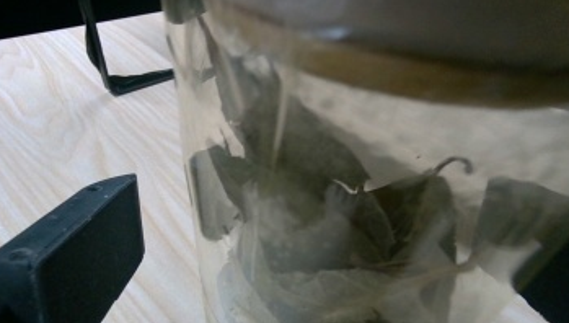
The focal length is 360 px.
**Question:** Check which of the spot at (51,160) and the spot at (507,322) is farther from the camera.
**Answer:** the spot at (51,160)

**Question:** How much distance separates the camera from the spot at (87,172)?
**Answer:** about 8.7in

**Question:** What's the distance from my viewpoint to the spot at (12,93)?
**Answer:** about 11.3in

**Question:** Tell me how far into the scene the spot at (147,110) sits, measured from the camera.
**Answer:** about 11.0in

